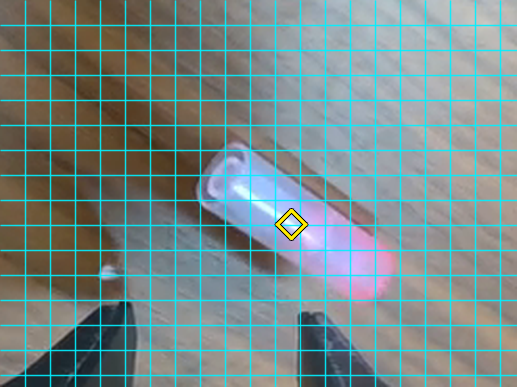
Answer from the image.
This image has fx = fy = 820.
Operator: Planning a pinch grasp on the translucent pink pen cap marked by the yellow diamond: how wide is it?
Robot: 1.3 cm
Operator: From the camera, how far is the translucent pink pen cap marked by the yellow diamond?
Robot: 14.8 cm
